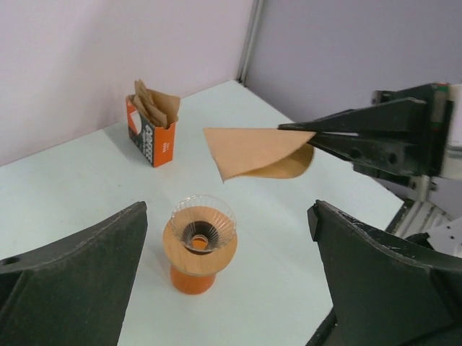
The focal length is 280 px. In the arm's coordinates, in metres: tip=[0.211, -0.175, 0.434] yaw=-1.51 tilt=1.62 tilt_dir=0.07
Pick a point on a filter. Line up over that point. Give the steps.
Filter: at (253, 150)
Going straight down, the gripper lands: below the picture
Offset right in the picture ~ 0.023 m
Offset up in the picture ~ 0.077 m
Picture right, in the arm's axes = (cos(yaw), sin(yaw)) = (cos(-1.51), sin(-1.51)) = (0.061, -0.998)
Picture up, in the arm's axes = (-sin(yaw), cos(yaw)) = (0.998, 0.061)
Move = offset right * picture right + offset up * picture up = 0.023 * (0.061, -0.998) + 0.077 * (0.998, 0.061) = (0.078, -0.018) m
Target = tip + move = (0.211, -0.175) + (0.078, -0.018) = (0.289, -0.193) m
Length of the move = sqrt(0.078**2 + (-0.018)**2) = 0.080 m
Lined up before moving (within 0.02 m)? 0.080 >= 0.02, so no
